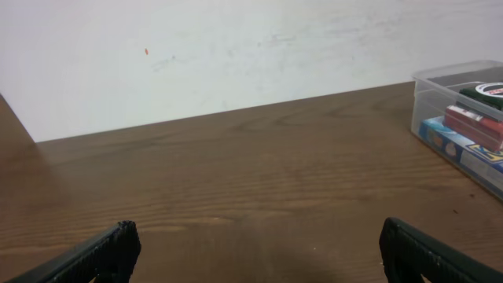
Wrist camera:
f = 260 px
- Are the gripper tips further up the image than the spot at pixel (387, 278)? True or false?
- true
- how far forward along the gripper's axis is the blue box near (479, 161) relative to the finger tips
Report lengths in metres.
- 0.199 metres
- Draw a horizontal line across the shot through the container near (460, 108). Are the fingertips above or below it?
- below
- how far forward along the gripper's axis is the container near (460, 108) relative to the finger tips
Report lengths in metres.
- 0.261 metres
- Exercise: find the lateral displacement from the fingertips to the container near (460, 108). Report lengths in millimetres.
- 284 millimetres to the right
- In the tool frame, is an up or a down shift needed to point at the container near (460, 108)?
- down
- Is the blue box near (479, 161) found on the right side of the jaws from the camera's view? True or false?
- true
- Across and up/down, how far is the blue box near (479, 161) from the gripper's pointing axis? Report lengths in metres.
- 0.280 metres to the right, 0.087 metres down
